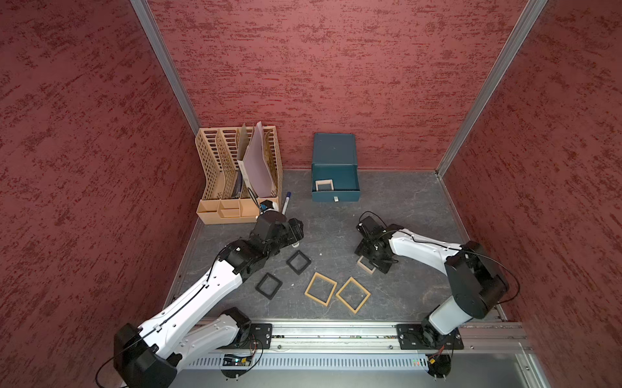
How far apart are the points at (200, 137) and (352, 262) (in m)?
0.824
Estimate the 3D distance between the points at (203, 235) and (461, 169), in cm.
120.6
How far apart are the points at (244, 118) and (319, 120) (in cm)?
32.9
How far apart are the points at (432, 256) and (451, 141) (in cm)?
80.9
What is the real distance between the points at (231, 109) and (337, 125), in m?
0.464
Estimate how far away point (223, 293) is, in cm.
48.6
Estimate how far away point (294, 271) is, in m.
0.898
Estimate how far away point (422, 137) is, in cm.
110.5
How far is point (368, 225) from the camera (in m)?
0.745
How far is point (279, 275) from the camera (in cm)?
88.9
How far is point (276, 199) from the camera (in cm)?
100.0
